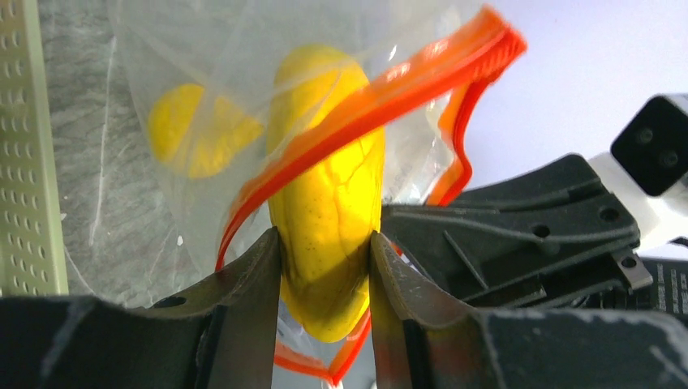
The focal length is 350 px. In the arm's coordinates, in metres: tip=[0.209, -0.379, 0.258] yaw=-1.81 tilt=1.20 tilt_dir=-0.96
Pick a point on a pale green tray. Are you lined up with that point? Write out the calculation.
Pale green tray: at (32, 246)
Spot straight below the gripper: (69, 199)
Error right in the image ~ -0.041 m
Error up in the image ~ -0.021 m
Image right, in the arm's axes = (cos(yaw), sin(yaw)) = (cos(-1.81), sin(-1.81)) = (-0.237, -0.972)
Image up, in the arm's axes = (-sin(yaw), cos(yaw)) = (0.972, -0.237)
Move = error right * image right + error up * image up = -0.041 * (-0.237, -0.972) + (-0.021) * (0.972, -0.237) = (-0.011, 0.045) m
Goal = tip + move = (0.209, -0.379) + (-0.011, 0.045) = (0.198, -0.334) m
Length of the move = sqrt((-0.011)**2 + 0.045**2) = 0.046 m
Lined up (within 0.02 m)? 0.046 >= 0.02, so no
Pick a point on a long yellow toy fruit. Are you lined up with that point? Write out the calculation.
Long yellow toy fruit: at (325, 207)
Spot straight below the gripper: (69, 199)
Error right in the image ~ -0.021 m (measured parallel to the ground, though from here the point appears right of the landing spot)
Error up in the image ~ 0.017 m (measured parallel to the ground, though from here the point appears below the landing spot)
Image right, in the arm's axes = (cos(yaw), sin(yaw)) = (cos(-1.81), sin(-1.81)) = (-0.237, -0.972)
Image up, in the arm's axes = (-sin(yaw), cos(yaw)) = (0.972, -0.237)
Move = error right * image right + error up * image up = -0.021 * (-0.237, -0.972) + 0.017 * (0.972, -0.237) = (0.022, 0.016) m
Goal = tip + move = (0.209, -0.379) + (0.022, 0.016) = (0.231, -0.363) m
Length of the move = sqrt(0.022**2 + 0.016**2) = 0.027 m
Lined up (within 0.02 m)? 0.027 >= 0.02, so no
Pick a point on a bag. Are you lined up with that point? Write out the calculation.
Bag: at (445, 72)
Spot straight below the gripper: (69, 199)
Error right in the image ~ -0.004 m
Error up in the image ~ 0.062 m
Image right, in the arm's axes = (cos(yaw), sin(yaw)) = (cos(-1.81), sin(-1.81)) = (-0.237, -0.972)
Image up, in the arm's axes = (-sin(yaw), cos(yaw)) = (0.972, -0.237)
Move = error right * image right + error up * image up = -0.004 * (-0.237, -0.972) + 0.062 * (0.972, -0.237) = (0.061, -0.011) m
Goal = tip + move = (0.209, -0.379) + (0.061, -0.011) = (0.270, -0.390) m
Length of the move = sqrt(0.061**2 + (-0.011)**2) = 0.062 m
Lined up (within 0.02 m)? 0.062 >= 0.02, so no
